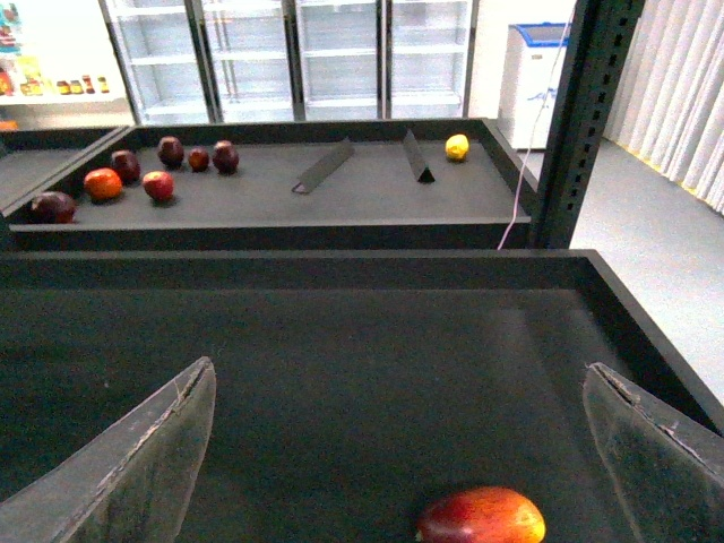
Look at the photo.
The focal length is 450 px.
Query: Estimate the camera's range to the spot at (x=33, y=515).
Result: The spot at (x=33, y=515) sits about 5.8cm away.
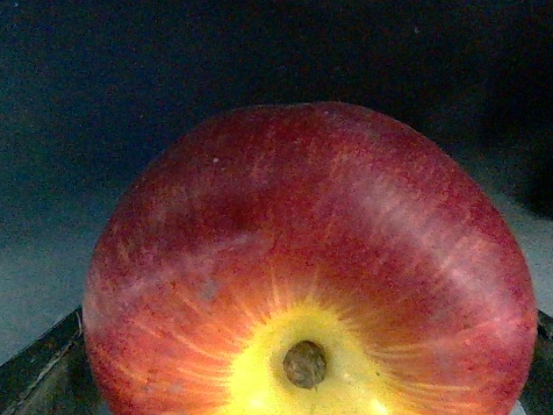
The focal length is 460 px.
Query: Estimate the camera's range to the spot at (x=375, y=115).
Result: The spot at (x=375, y=115) sits about 7.4cm away.
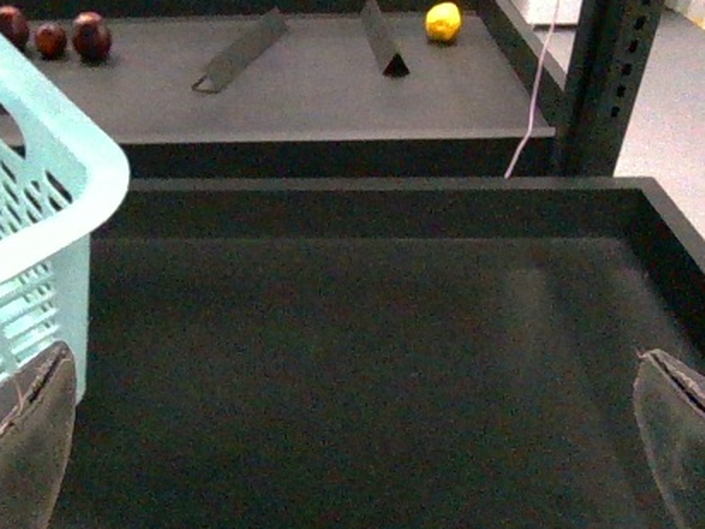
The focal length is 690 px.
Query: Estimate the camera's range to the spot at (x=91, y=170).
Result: The spot at (x=91, y=170) sits about 27.8cm away.
